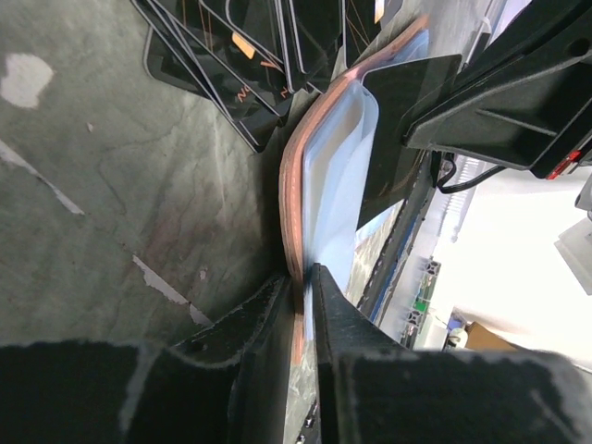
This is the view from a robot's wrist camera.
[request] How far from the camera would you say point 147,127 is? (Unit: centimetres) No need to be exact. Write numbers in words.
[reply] seven centimetres
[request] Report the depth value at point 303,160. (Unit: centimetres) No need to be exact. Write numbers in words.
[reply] twelve centimetres
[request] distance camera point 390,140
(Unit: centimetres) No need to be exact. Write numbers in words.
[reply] eighteen centimetres
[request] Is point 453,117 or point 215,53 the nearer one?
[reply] point 215,53
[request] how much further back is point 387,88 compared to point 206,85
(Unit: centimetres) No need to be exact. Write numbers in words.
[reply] eight centimetres
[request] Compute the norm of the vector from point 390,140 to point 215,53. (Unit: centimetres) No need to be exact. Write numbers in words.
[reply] twelve centimetres
